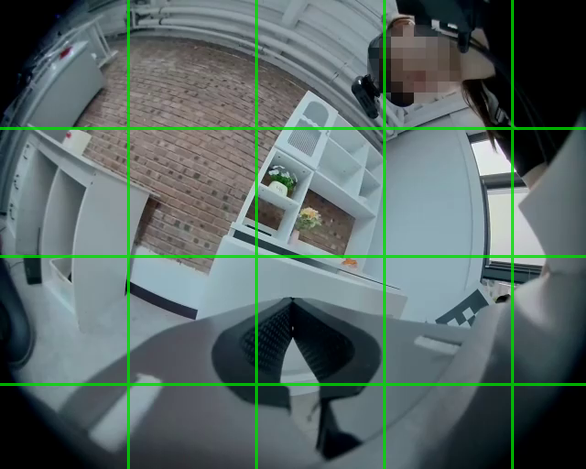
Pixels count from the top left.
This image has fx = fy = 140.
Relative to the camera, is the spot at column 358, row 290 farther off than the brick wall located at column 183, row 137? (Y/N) N
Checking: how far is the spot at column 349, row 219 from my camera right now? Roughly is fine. ~140 cm
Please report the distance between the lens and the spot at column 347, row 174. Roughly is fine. ~117 cm
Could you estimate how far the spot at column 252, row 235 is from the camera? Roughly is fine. ~36 cm
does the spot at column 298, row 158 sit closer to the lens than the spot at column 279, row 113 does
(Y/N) Y
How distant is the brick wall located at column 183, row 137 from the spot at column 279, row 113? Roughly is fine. ~83 cm
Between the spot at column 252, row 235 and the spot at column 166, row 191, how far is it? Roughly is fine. ~90 cm
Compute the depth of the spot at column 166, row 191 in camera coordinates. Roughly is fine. ~74 cm
